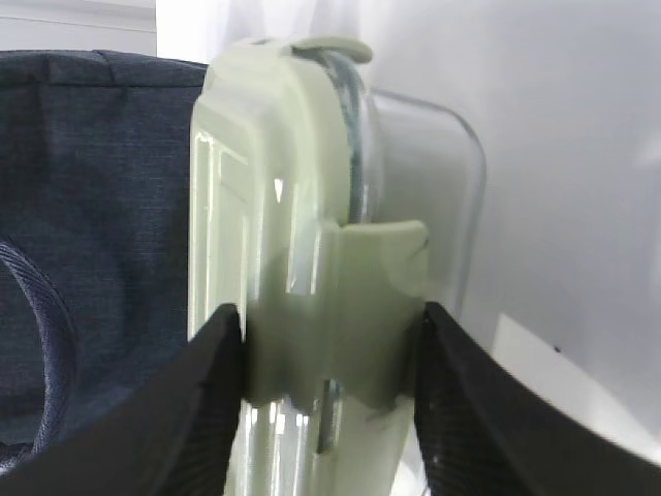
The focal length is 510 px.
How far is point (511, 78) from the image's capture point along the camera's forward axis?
0.413 feet

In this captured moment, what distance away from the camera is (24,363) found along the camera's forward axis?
1.041 feet

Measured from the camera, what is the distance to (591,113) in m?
0.11

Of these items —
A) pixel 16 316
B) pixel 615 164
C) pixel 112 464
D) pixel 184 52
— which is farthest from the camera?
pixel 184 52

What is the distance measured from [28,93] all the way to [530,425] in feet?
1.06

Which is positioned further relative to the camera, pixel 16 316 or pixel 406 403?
pixel 16 316

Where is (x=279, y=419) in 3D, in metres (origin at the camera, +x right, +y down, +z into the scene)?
(-0.012, 0.044, 0.117)

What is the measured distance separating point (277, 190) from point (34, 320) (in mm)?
280

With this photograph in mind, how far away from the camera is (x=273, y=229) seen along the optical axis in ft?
0.35

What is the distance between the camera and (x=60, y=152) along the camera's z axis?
1.027 ft

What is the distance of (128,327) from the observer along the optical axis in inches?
13.39

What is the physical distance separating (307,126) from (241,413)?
0.209 feet

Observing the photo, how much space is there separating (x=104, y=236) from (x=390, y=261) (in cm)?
27.7

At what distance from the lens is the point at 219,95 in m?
0.14

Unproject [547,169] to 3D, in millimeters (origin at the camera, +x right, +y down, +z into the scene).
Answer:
(50, -14, 118)

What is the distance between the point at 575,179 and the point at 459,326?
0.04 m

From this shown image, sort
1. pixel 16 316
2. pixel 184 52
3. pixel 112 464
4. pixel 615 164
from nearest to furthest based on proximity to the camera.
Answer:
pixel 112 464 → pixel 615 164 → pixel 16 316 → pixel 184 52

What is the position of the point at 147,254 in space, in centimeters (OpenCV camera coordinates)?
(-12.4, 1.7, 33.9)

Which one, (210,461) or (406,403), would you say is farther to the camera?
(406,403)

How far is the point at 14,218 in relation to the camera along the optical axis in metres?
0.31

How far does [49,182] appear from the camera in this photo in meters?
0.31

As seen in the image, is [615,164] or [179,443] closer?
[179,443]
